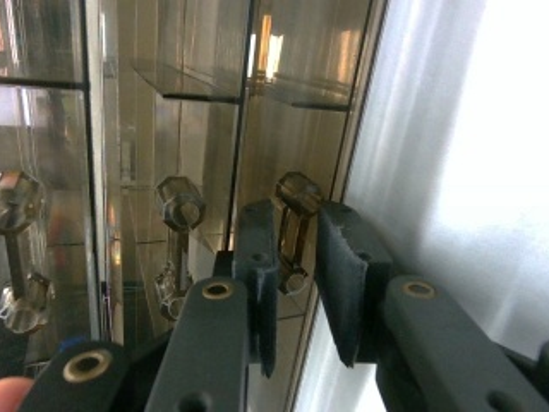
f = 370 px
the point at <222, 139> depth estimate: 8 cm
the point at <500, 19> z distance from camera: 8 cm
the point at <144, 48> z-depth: 7 cm
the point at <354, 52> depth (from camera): 9 cm
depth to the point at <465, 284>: 9 cm
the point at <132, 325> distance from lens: 9 cm
